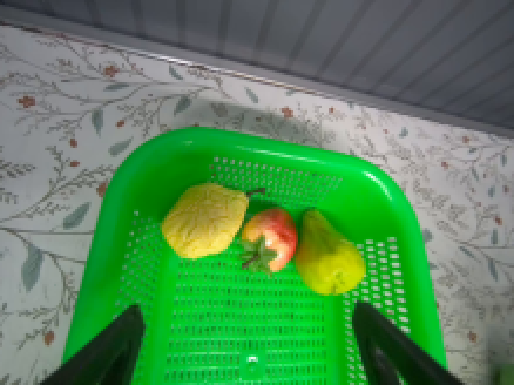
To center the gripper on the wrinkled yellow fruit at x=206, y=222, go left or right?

Left

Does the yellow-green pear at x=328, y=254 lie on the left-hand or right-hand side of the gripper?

Right

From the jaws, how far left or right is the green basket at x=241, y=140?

4 millimetres left

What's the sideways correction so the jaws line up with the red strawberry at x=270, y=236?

23 millimetres right

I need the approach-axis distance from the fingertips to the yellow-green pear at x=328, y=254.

99 millimetres

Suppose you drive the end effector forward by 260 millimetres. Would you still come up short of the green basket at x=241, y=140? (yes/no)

No

